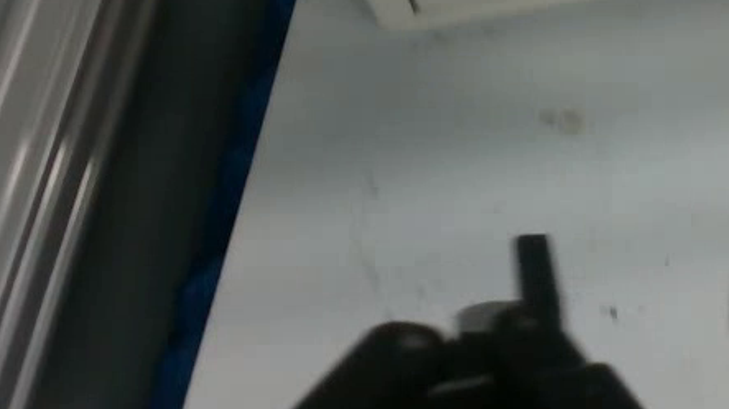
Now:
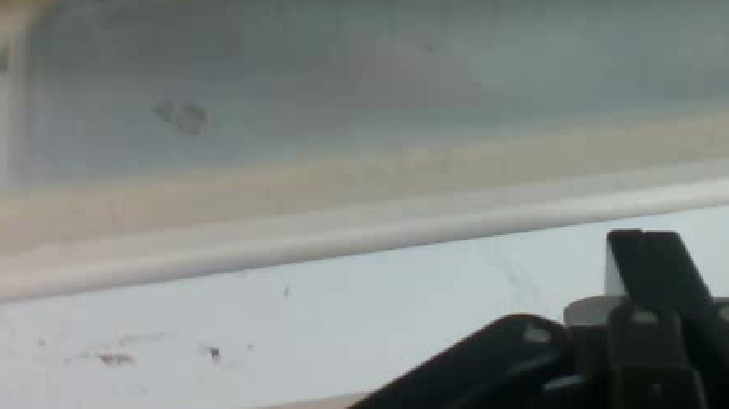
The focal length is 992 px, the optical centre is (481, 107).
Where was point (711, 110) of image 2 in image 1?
out of view
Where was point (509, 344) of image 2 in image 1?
on the gripper
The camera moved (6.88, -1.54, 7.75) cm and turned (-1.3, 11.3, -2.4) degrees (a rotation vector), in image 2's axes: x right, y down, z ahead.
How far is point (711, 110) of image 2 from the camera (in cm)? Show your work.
In image 1: out of view, so can't triangulate
Estimated depth ~ 42.7 cm
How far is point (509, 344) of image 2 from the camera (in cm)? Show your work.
In image 1: it moves with the camera, so can't triangulate
Estimated depth ~ 13.1 cm
